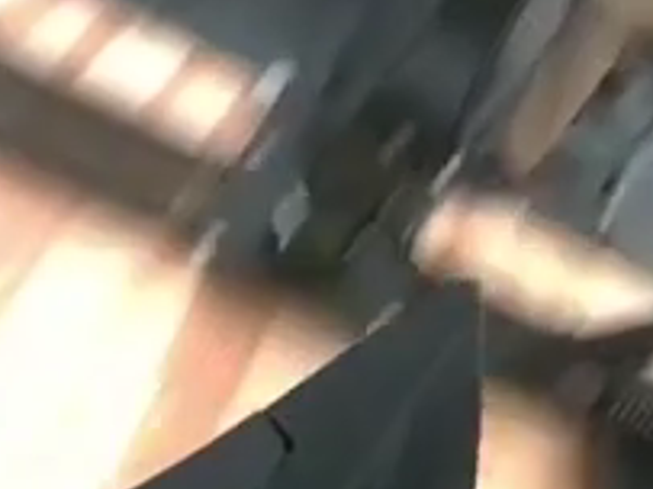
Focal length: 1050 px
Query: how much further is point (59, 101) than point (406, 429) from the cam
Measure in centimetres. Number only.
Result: 60.3
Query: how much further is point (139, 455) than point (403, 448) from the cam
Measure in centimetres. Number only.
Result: 45.4
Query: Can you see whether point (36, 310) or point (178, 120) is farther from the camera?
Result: point (178, 120)
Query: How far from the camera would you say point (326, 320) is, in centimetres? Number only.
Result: 64.0
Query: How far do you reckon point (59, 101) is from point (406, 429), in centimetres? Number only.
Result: 63.2
